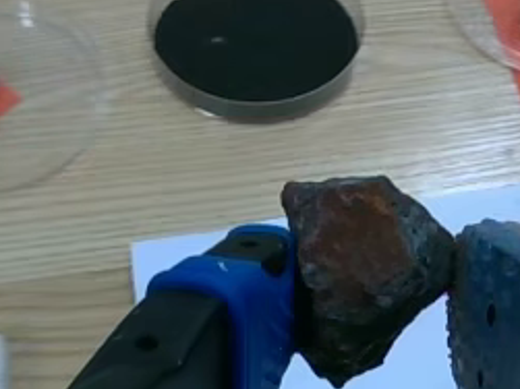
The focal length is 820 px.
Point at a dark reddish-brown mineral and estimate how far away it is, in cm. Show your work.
Location: (373, 253)
Opposite edges: (301, 285), (451, 270)
Apparent size = sqrt((451 - 301)^2 + (285 - 270)^2) = 151 px
Physical size ≈ 2.3 cm
Depth = focal length * physical size / apparent size = 820 * 2.3 / 151 = 12.5 cm
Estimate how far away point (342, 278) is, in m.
0.124
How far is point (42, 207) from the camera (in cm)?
29.8
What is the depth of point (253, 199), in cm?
30.4
